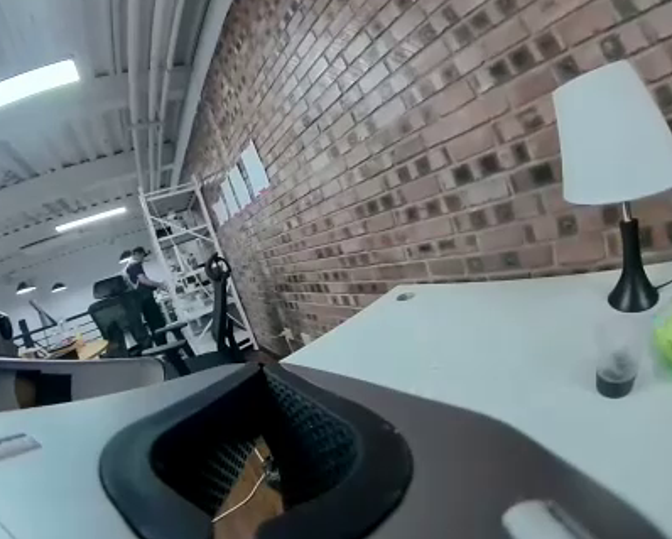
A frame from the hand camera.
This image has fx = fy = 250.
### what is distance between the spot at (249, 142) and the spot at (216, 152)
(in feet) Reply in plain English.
About 1.9 ft apart.

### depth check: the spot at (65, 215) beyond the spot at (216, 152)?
yes

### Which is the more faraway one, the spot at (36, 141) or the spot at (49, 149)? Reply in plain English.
the spot at (49, 149)

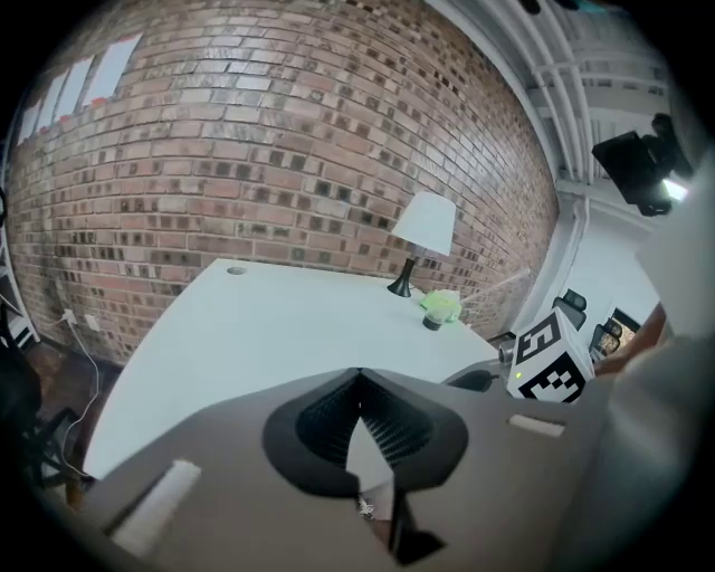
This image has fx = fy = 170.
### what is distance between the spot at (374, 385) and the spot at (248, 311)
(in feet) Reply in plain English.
About 1.0 ft apart.

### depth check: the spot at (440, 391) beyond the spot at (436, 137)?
no

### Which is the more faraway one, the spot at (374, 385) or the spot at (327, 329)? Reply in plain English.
the spot at (327, 329)

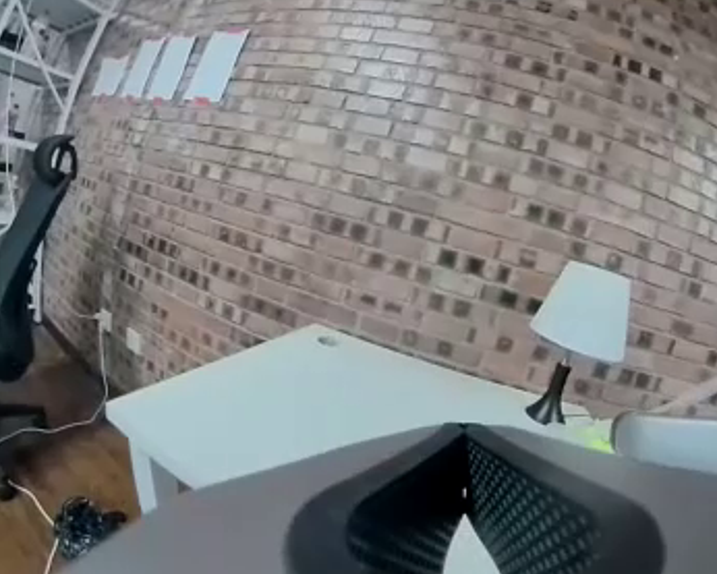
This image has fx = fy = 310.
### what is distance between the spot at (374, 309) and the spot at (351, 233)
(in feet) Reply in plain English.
About 0.7 ft apart.

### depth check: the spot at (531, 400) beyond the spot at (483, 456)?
yes

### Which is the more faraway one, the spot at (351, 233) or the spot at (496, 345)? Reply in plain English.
the spot at (351, 233)

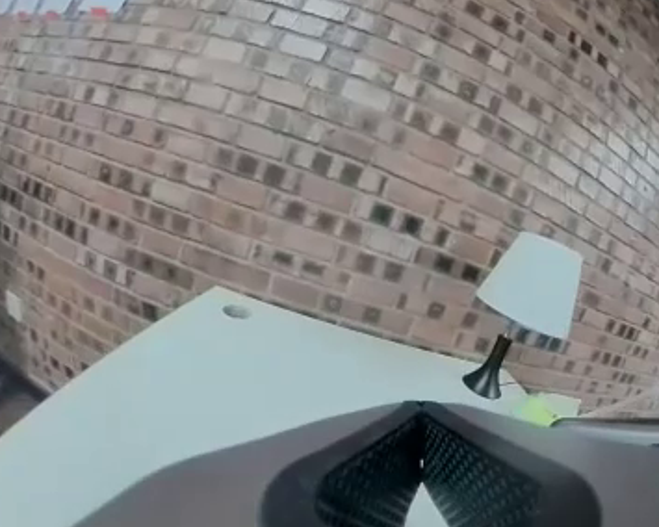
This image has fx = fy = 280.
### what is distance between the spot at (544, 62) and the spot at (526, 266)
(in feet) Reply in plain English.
About 2.0 ft apart.

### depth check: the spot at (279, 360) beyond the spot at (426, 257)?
no

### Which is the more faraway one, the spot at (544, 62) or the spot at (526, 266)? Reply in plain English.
the spot at (544, 62)

